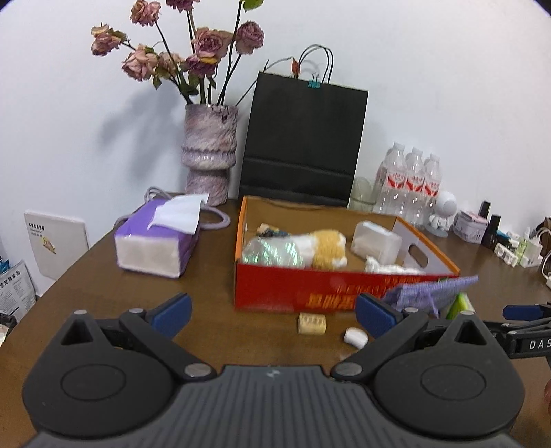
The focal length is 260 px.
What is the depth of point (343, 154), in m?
0.534
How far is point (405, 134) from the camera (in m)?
0.614
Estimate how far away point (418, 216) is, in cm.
67.6
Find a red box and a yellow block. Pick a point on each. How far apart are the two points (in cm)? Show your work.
Red box: at (296, 289), depth ≈ 28.7 cm
Yellow block: at (312, 323), depth ≈ 28.1 cm
Offset across the image ≈ 4.3 cm
Depth offset = 28.7 - 28.1 = 0.6 cm
Distance = √(offset across the image² + depth offset²) = √(4.3² + 0.6²) = 4.3 cm
